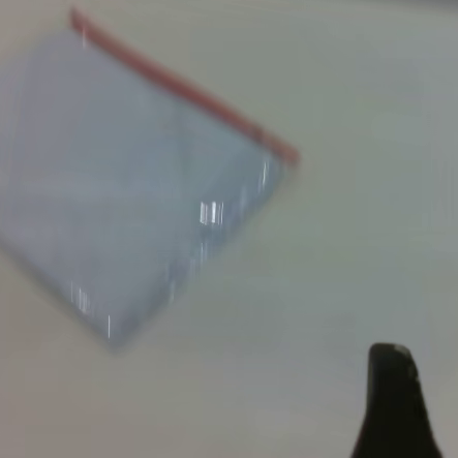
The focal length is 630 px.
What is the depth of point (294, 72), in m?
0.682
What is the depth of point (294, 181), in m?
0.601
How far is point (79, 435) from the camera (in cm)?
46.4
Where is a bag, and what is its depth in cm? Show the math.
Location: (115, 169)
Edges: (13, 256), (171, 81)
Size in pixels = sqrt((171 - 13)^2 + (256 - 81)^2) = 236 px
True size: about 24.0 cm
Distance = focal length * true size / size in pixels = 630 * 24.0 / 236 = 64.1 cm
